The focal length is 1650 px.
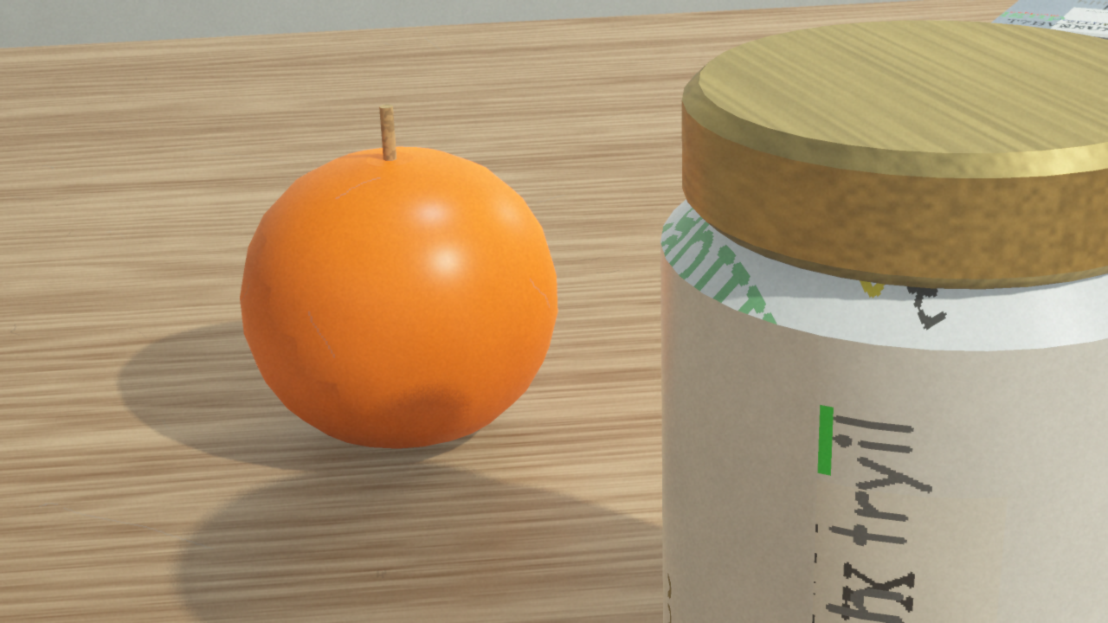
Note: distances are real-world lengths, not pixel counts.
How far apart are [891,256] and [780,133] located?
1.8 centimetres

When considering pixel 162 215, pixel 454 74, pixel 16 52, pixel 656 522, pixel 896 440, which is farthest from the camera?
pixel 16 52

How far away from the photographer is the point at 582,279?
1.303ft

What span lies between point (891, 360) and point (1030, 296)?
0.016m

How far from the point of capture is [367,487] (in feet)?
1.009

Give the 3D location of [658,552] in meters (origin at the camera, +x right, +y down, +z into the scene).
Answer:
(0.018, 0.041, 0.284)

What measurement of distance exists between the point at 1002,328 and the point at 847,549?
1.23 inches

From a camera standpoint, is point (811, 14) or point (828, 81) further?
point (811, 14)

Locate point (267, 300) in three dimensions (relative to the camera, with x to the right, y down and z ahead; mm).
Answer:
(-52, -2, 298)

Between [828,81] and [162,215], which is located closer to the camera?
[828,81]

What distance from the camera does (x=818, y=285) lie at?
0.588 feet

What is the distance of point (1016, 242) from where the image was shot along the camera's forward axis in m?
0.170

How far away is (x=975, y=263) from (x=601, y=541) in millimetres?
130

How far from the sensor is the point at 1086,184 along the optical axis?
169 mm

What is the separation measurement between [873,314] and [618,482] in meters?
0.136

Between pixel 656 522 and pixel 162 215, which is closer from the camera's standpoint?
pixel 656 522

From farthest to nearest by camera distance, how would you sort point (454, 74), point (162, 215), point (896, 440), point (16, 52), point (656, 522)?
point (16, 52) → point (454, 74) → point (162, 215) → point (656, 522) → point (896, 440)

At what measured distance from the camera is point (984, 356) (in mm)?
172

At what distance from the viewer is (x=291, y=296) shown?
294 millimetres

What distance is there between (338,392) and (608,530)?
5.4 centimetres

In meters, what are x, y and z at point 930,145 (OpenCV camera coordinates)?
(0.039, -0.017, 0.171)

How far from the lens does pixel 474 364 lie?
11.65 inches

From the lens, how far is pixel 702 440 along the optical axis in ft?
0.642
